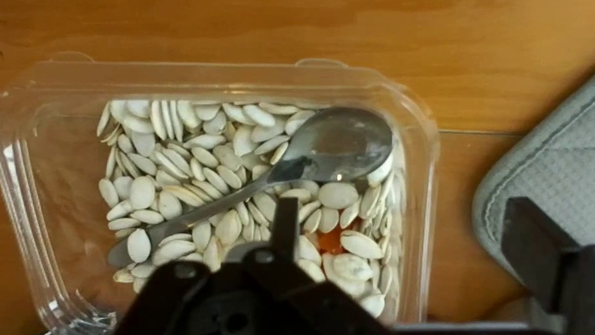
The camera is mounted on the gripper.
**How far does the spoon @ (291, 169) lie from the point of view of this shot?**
0.211 meters.

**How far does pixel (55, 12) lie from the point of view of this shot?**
0.242 meters.

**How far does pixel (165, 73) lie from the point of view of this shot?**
0.240 meters.

